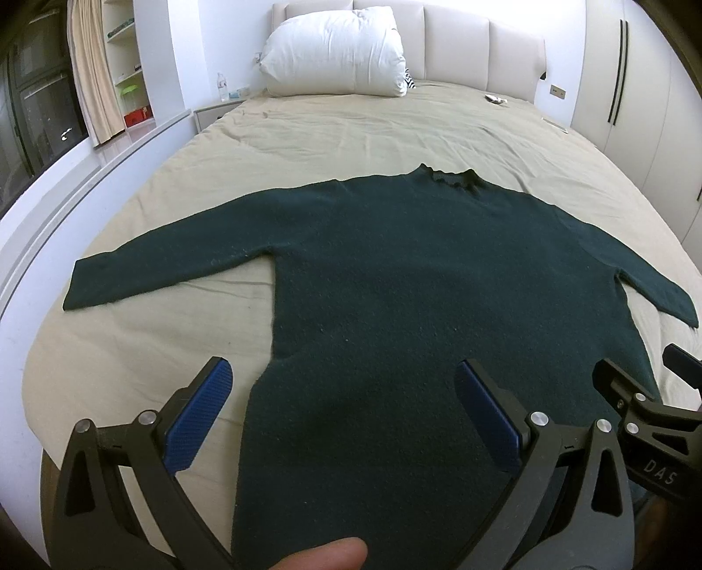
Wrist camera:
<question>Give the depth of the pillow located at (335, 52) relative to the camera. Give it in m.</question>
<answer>0.807</answer>
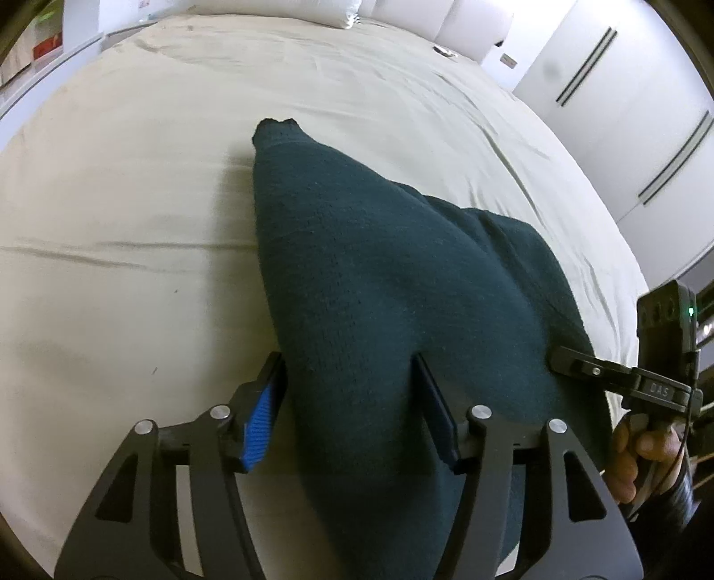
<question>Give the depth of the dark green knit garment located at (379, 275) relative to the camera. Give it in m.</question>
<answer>0.117</answer>
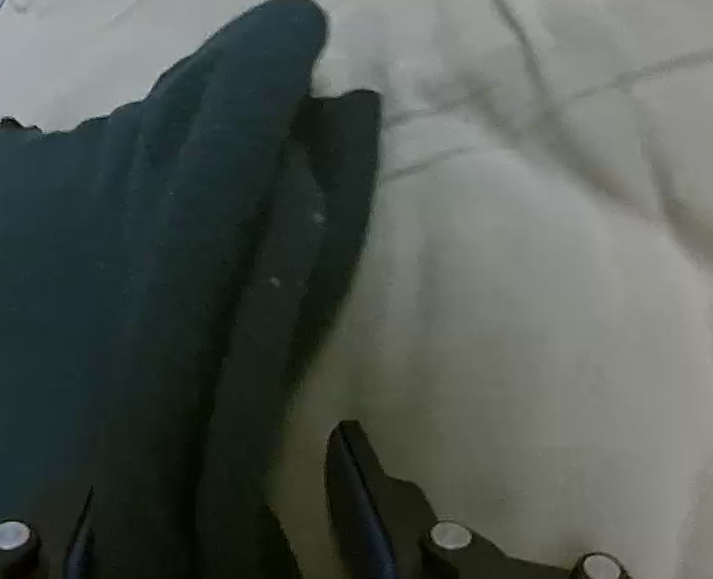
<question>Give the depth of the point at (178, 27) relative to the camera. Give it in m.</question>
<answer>0.265</answer>
